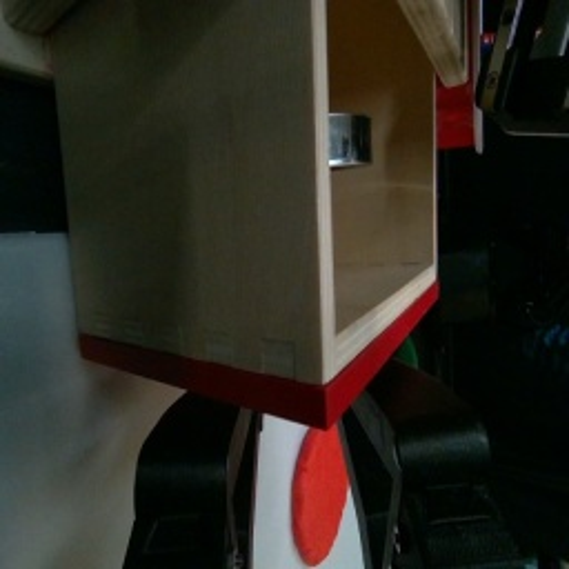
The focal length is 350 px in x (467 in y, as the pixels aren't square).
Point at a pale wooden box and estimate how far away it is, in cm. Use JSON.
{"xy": [218, 250], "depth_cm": 6.6}
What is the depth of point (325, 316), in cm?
5.7
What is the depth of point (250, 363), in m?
0.065
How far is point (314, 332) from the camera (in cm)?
5.8
